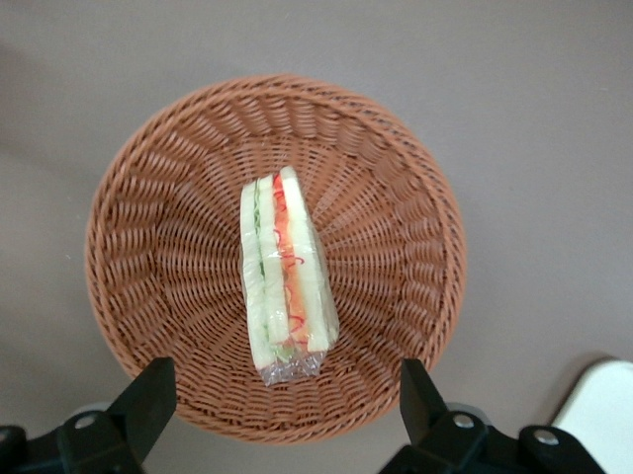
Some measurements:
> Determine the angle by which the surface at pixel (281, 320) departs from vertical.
50 degrees
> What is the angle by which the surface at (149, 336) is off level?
58 degrees
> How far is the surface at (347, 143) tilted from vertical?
30 degrees
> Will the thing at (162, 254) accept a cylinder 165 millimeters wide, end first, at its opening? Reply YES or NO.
YES
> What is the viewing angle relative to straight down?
9 degrees
